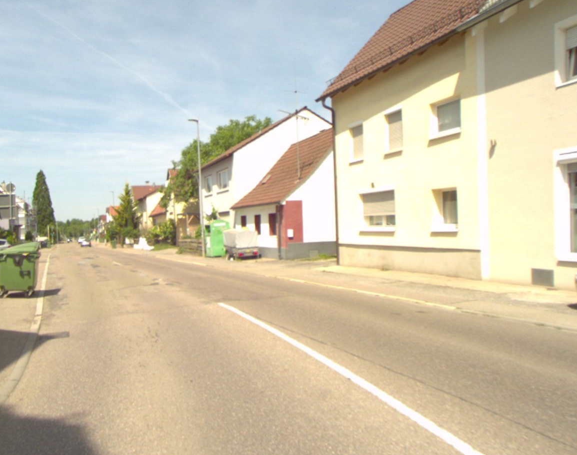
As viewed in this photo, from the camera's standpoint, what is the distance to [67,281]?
51.7ft

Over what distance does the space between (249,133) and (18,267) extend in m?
27.1

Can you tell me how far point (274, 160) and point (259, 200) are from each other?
502cm

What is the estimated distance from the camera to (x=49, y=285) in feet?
48.1

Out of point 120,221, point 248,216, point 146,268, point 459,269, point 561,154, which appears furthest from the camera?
point 120,221

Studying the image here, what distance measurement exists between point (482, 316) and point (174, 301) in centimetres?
599

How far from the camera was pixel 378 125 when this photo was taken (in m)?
15.8

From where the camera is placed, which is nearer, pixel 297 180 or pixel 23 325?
pixel 23 325

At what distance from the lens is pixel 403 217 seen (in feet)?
49.2

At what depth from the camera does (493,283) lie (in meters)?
12.5

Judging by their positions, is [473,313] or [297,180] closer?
[473,313]

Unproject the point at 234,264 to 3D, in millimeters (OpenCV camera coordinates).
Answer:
(-2745, 1760, 21473)

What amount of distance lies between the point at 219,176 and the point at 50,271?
538 inches

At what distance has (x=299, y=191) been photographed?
22.3 metres

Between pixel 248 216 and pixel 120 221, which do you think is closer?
pixel 248 216

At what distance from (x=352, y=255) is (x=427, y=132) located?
17.0ft

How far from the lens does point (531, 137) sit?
11.5m

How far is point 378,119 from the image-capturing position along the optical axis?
51.9 feet

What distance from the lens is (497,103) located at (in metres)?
12.2

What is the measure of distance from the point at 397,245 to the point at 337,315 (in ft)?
23.7

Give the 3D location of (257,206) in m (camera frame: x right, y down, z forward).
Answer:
(-1.87, -1.08, 24.06)

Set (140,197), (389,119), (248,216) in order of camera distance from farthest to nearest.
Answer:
(140,197), (248,216), (389,119)

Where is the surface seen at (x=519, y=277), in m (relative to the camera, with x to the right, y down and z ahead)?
(4.87, 1.15, 11.87)
